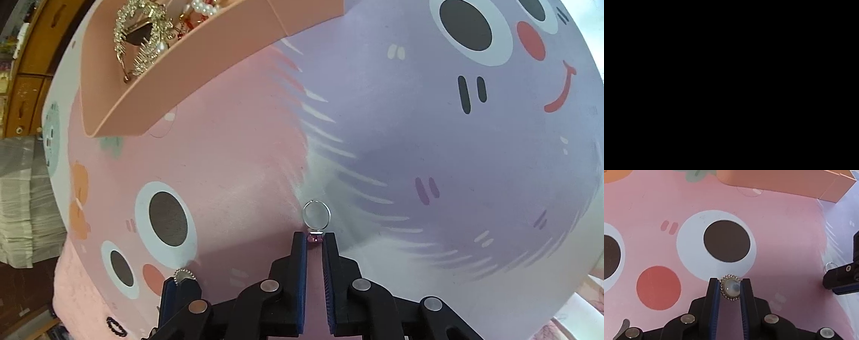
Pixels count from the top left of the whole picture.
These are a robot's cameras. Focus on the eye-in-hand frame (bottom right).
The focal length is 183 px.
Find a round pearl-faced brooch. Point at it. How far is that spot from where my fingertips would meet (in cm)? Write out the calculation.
Where the fingertips would meet: at (730, 281), depth ≈ 13.1 cm
Round pearl-faced brooch: at (730, 287), depth ≈ 12.7 cm
Ahead = object depth - fingertip depth = 12.7 - 13.1 = -0.4 cm
Right of the fingertips ≈ 0.0 cm
Down from the fingertips ≈ 0.4 cm
Total distance = sqrt(ahead^2 + right^2 + down^2) = sqrt((-0.4)^2 + 0.0^2 + 0.4^2) = 0.6 cm
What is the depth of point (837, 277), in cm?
13.2
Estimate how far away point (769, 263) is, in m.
0.16
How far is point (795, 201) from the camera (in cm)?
20.9
